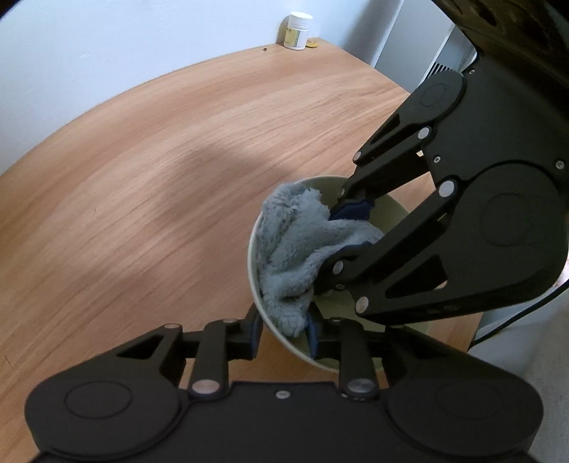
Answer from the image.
[request] What distance is the wooden counter at (142, 199) from the camera at, in millimetres?
[reply] About 206 millimetres.
[request] In this picture, how far from the camera is the small white-capped jar at (297, 31), in millimetres?
[reply] About 350 millimetres.
[request] I want to know how far the spot at pixel (182, 88) is from the camera. Use millimetres.
[reply] About 283 millimetres.
